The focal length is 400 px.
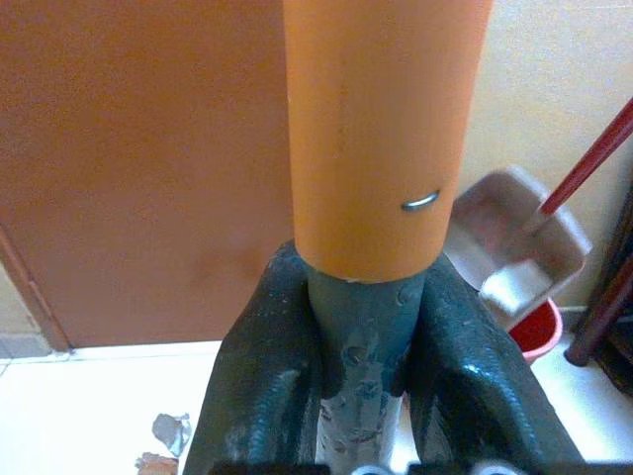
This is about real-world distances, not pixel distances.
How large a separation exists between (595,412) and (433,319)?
3.534ft

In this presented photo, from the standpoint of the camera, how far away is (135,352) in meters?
1.011

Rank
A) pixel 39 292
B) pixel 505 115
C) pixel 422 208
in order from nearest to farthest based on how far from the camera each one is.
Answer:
pixel 422 208 → pixel 505 115 → pixel 39 292

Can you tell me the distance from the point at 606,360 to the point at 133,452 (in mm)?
1057

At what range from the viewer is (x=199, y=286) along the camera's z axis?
36.62 inches

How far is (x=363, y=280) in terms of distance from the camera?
61 millimetres

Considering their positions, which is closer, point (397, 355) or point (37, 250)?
point (397, 355)

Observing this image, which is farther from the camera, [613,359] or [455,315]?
[613,359]

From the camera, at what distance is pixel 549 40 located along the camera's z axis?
66.9 centimetres

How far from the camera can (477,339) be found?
6.1 centimetres

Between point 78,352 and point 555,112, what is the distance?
1.202 metres

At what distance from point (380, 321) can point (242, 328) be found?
0.022 m

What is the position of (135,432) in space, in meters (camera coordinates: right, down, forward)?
(-0.391, 0.413, 0.849)

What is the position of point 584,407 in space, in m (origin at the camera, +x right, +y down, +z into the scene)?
(0.588, 0.379, 0.897)

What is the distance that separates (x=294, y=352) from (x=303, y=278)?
0.051 feet

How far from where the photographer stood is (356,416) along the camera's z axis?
82 mm

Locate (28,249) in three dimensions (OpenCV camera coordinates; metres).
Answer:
(-0.614, 0.026, 0.844)

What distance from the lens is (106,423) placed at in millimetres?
866

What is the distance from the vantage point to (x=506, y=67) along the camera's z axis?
691mm

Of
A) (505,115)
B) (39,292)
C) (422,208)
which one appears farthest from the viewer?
(39,292)

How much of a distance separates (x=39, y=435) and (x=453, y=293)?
1.068 meters

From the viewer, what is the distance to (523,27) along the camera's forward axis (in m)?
0.653

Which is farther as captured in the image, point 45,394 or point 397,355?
point 45,394
